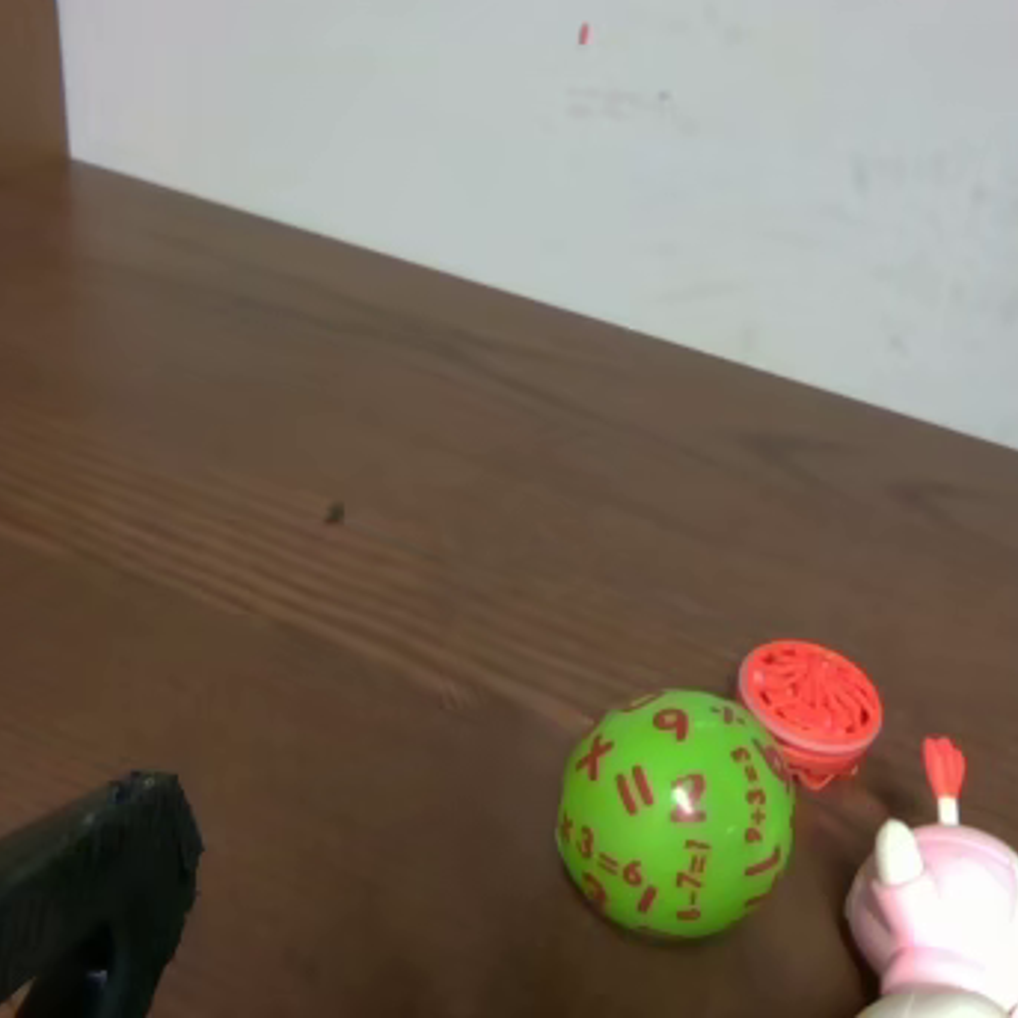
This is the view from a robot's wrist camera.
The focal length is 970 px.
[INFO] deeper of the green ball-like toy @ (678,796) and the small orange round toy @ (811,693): the small orange round toy
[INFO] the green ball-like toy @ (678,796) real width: 60 millimeters
